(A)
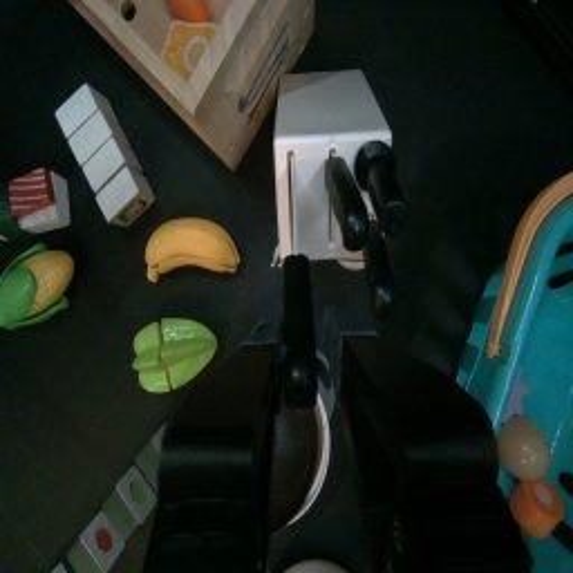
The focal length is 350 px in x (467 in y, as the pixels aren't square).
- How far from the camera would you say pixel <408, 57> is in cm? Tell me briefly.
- Looks like 33.2 cm.
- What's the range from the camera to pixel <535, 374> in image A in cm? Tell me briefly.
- About 32.9 cm.
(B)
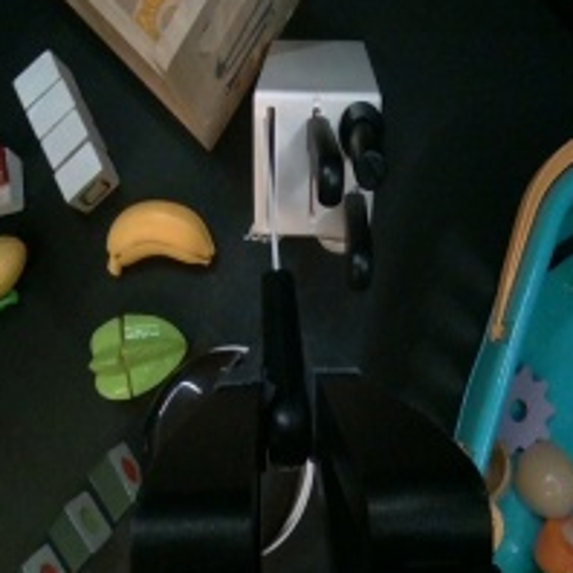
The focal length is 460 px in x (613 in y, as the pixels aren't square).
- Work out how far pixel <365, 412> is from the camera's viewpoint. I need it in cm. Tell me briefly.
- Close to 9.7 cm.
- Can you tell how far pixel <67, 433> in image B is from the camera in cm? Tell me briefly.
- 38.5 cm.
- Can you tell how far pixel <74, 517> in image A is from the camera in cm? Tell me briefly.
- Somewhere near 36.3 cm.
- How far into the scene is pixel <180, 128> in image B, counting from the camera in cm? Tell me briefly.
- It's roughly 39.3 cm from the lens.
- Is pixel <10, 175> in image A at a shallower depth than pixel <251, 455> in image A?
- no
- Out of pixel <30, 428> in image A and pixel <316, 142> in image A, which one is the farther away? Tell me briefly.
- I think pixel <30, 428> in image A.
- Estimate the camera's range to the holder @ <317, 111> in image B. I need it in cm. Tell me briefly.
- 25.4 cm, roughly.
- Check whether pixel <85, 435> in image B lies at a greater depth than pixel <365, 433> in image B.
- yes
